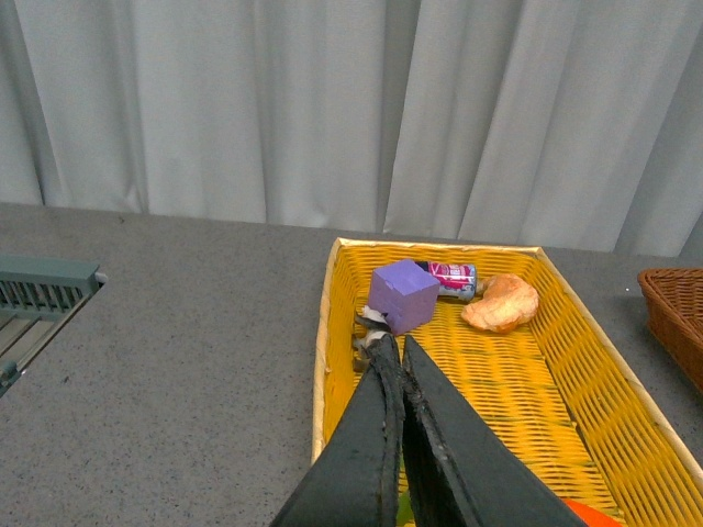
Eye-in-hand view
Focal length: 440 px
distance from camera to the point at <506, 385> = 46.3 centimeters
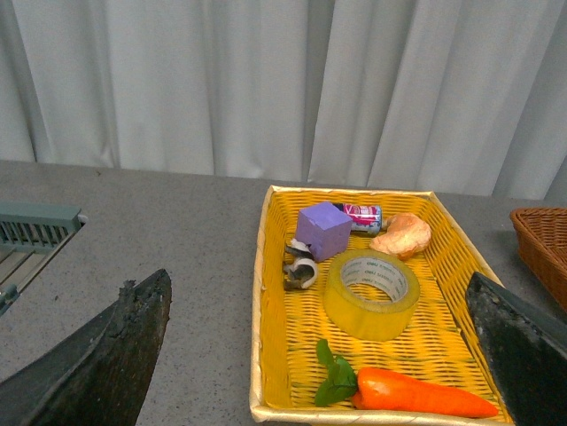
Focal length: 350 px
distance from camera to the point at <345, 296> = 40.5 centimeters
